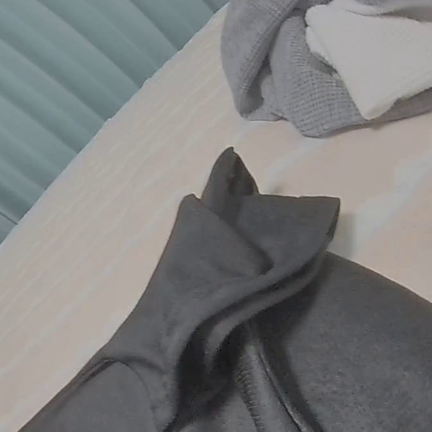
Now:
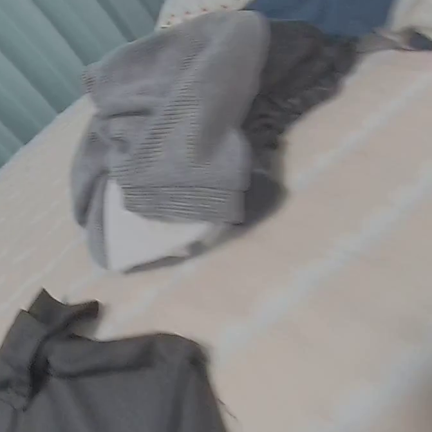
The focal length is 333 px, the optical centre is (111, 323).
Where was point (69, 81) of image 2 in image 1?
[153, 58]
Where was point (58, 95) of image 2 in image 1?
[143, 73]
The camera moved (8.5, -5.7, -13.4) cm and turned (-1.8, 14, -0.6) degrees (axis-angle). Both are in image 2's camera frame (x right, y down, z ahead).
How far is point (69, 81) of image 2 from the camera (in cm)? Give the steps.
Match in image 1: (153, 58)
Lens distortion: too large to triangulate
Depth ≈ 114.9 cm
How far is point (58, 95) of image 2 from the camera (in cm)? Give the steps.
Match in image 1: (143, 73)
Lens distortion: too large to triangulate
Depth ≈ 117.9 cm
